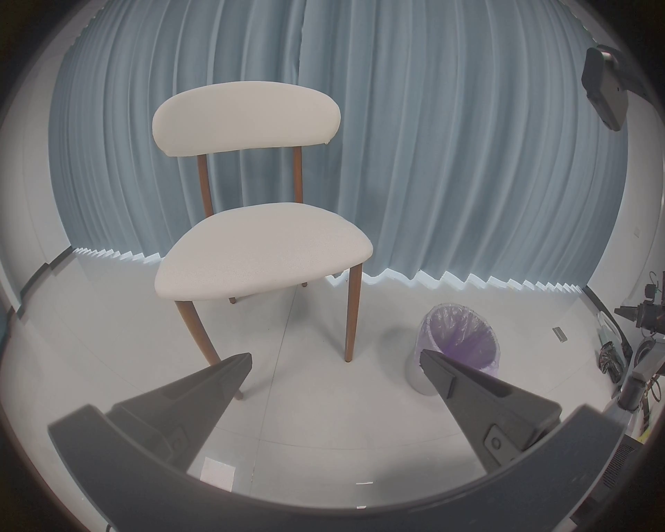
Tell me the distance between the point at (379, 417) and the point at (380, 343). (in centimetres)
About 26.7 centimetres.
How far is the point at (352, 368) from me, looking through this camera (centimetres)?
About 55.2 centimetres.
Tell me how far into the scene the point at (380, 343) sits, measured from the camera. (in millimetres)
About 633 millimetres.
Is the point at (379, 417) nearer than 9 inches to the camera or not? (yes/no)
No.
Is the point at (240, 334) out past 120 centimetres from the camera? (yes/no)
No.
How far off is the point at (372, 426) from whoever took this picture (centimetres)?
About 39.5 centimetres.
